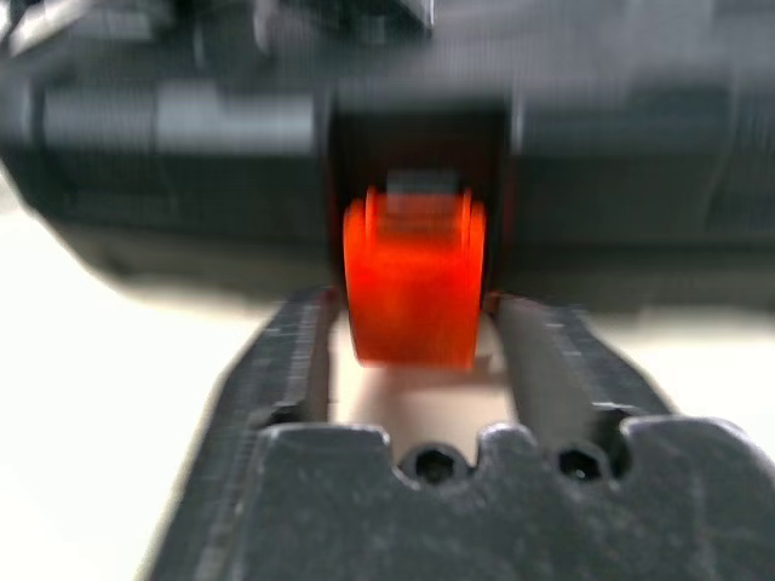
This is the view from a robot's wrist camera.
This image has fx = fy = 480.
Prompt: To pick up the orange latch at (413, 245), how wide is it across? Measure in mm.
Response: Probably around 27mm.

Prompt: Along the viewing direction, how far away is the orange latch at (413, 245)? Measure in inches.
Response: It's about 3.6in away.

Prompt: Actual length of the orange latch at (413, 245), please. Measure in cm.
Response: I'd put the orange latch at (413, 245) at 3.9cm.

